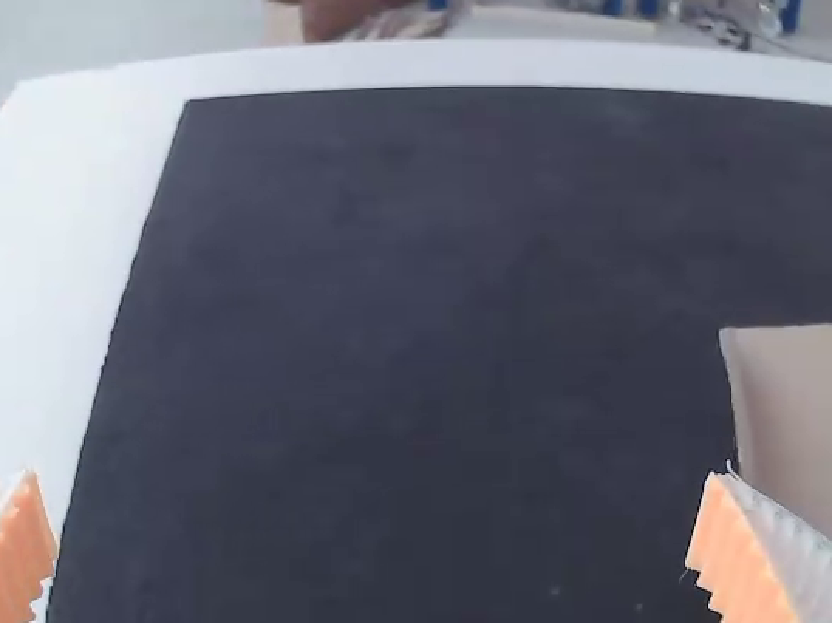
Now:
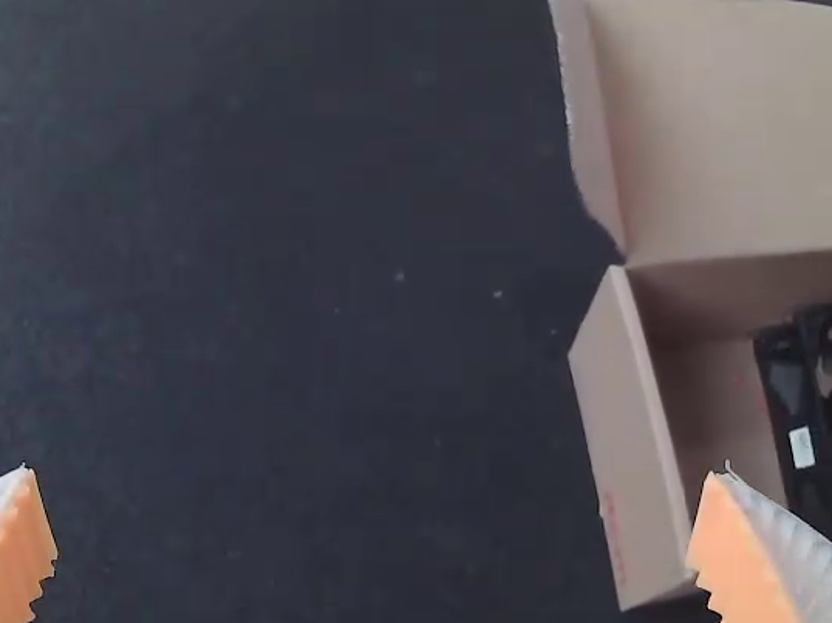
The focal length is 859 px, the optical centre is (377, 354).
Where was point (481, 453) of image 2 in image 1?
out of view
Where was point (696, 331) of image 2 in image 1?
out of view
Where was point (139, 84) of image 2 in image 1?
[309, 400]
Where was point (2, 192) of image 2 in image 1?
[174, 485]
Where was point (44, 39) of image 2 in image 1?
[208, 339]
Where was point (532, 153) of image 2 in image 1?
[667, 482]
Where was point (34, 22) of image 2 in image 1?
[196, 319]
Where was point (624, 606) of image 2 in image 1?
out of view
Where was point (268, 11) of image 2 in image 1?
[427, 340]
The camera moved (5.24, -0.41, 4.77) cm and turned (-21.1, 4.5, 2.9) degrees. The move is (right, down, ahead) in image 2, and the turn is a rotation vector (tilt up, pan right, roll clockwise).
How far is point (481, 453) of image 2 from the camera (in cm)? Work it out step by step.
Same point in image 1: out of view, so can't triangulate
Estimated depth ≈ 38.1 cm
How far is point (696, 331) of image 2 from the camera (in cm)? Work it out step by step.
Same point in image 1: out of view, so can't triangulate
Estimated depth ≈ 38.7 cm
